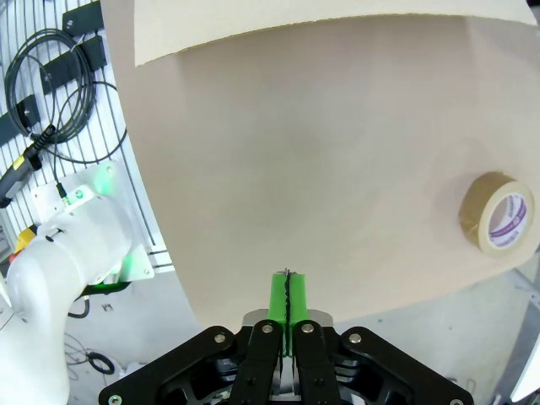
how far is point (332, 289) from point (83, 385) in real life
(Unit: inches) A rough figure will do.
97

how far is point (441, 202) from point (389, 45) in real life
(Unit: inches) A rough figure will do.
8

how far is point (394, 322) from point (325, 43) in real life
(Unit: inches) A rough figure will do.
64

